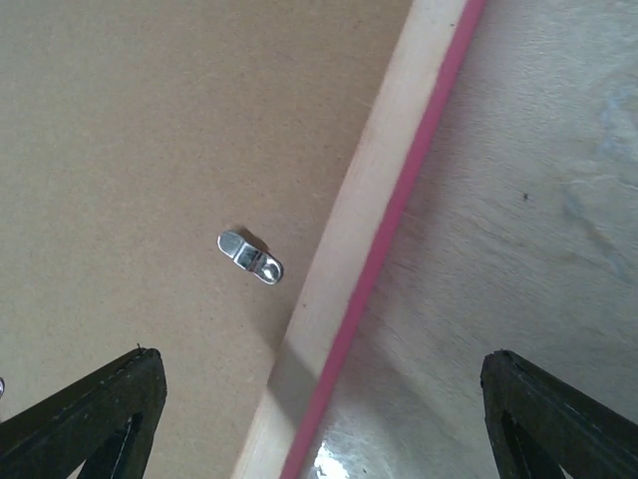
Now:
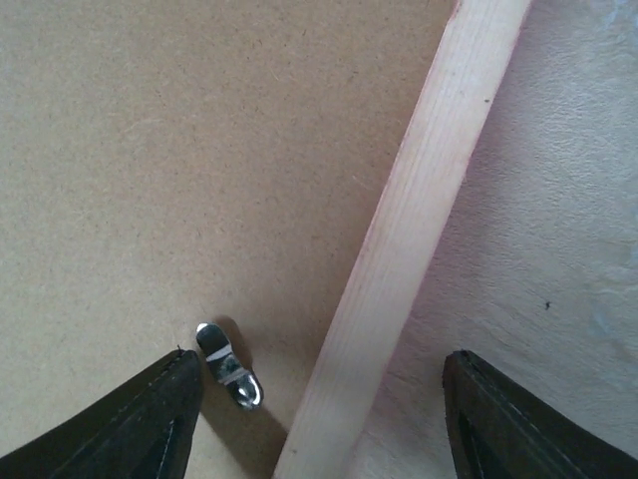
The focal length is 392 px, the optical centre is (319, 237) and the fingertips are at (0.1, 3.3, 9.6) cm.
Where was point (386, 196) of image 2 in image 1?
[376, 103]
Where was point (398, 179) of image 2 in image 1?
[385, 89]
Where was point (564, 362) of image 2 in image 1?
[541, 245]
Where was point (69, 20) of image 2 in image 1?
[162, 11]
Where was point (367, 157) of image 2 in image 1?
[367, 82]
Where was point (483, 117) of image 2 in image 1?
[450, 37]
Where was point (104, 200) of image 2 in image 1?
[177, 134]
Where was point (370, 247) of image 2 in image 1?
[364, 142]
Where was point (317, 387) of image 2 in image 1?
[322, 251]
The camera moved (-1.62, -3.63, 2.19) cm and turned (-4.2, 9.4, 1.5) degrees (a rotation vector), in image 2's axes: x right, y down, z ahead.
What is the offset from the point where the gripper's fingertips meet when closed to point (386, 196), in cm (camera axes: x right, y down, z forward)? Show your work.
Same point in image 1: (376, 103)
Lens distortion: small
Without the rotation = (376, 103) rotated by (4.2, -9.4, -1.5) degrees = (308, 71)
Shift in y = 71 - 196 = -125 px
Pixels from centre = 71 - 237 = -166 px
Depth = (focal length × move down - pixels from centre × move ahead) / shift = (392 × (-3.63) - (-166) × 2.19) / (-125) = (-1422.96 - (-363.54)) / (-125) = -1059.42 / (-125) = 8.5 cm
Right of the camera = (x - centre x) × depth / focal length = (386 - 319) × 8.5 / 392 = 1.5 cm
Down from the camera = (y - centre y) × depth / focal length = (196 - 237) × 8.5 / 392 = -0.9 cm
From the fingertips = (right, down, depth) - fingertips = (1.5, -0.9, 8.5) - (0.1, 3.3, 9.6) = (1.4, -4.2, -1.1) cm
Would the fingertips close on that exact spot? no
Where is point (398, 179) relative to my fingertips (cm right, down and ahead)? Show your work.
Same point in image 1: (385, 89)
Lens distortion: small
Without the rotation = (385, 89) rotated by (4.2, -9.4, -1.5) degrees = (317, 57)
Shift in y = 57 - 179 = -122 px
Pixels from centre = 57 - 237 = -180 px
Depth = (focal length × move down - pixels from centre × move ahead) / shift = (392 × (-3.63) - (-180) × 2.19) / (-122) = (-1422.96 - (-394.2)) / (-122) = -1028.76 / (-122) = 8.4 cm
Right of the camera = (x - centre x) × depth / focal length = (398 - 319) × 8.4 / 392 = 1.7 cm
Down from the camera = (y - centre y) × depth / focal length = (179 - 237) × 8.4 / 392 = -1.2 cm
From the fingertips = (right, down, depth) - fingertips = (1.7, -1.2, 8.4) - (0.1, 3.3, 9.6) = (1.6, -4.5, -1.2) cm
Would the fingertips close on that exact spot? no
